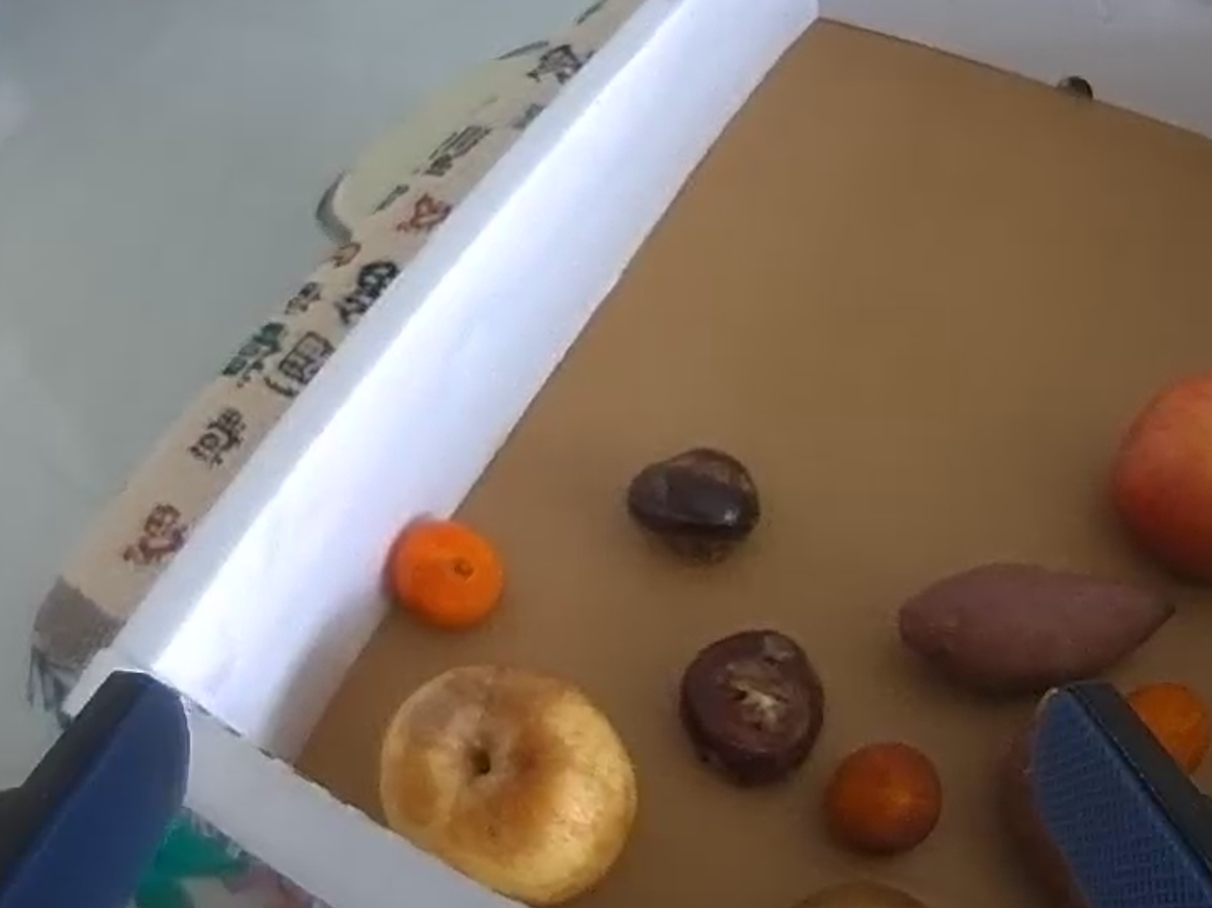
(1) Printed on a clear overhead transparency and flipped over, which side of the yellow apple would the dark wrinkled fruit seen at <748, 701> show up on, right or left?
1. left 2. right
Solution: 1. left
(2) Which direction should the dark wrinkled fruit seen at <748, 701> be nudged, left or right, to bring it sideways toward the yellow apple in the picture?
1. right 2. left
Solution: 2. left
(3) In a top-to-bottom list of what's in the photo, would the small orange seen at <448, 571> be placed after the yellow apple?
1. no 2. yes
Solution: 1. no
